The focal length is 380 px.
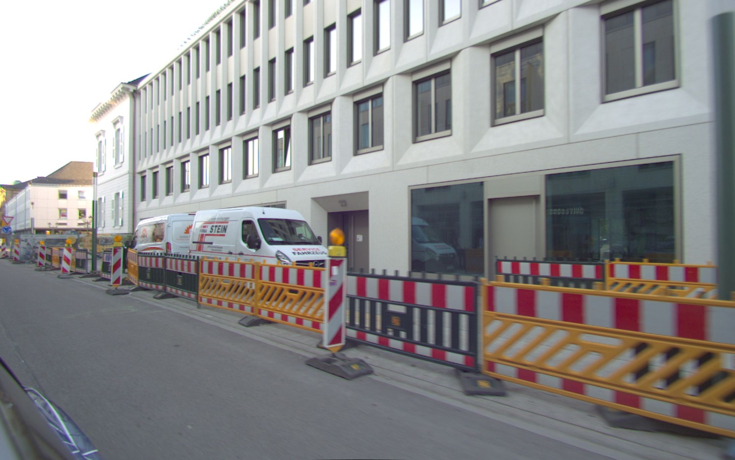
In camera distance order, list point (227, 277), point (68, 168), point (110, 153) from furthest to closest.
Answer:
1. point (68, 168)
2. point (110, 153)
3. point (227, 277)

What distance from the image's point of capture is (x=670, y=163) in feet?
23.9

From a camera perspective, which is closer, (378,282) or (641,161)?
(641,161)

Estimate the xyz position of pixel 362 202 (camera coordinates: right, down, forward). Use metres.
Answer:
(0.03, -0.88, 13.43)

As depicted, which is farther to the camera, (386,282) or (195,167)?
(195,167)

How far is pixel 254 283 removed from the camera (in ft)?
22.6

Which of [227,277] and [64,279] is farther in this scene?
[64,279]

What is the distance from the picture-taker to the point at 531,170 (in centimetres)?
918

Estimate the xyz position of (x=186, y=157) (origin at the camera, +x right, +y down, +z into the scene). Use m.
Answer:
(-10.96, -4.32, 23.89)

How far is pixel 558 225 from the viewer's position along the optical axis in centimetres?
865

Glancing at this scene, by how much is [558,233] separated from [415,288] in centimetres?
430

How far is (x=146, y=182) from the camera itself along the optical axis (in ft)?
92.6

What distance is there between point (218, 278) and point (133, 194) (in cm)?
2710

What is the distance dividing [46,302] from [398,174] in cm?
978

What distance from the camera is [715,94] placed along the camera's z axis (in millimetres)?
3019

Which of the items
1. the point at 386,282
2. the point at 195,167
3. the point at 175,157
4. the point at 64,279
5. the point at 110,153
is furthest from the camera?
the point at 110,153

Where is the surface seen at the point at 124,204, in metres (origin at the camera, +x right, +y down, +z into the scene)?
(-18.75, -1.84, 30.21)

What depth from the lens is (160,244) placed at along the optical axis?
1430 cm

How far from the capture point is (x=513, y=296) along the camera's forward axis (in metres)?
8.33

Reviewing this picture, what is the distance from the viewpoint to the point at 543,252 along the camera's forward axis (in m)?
9.11

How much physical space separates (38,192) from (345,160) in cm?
8444

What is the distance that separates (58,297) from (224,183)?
11.3 metres

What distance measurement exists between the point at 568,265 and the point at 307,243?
6228mm
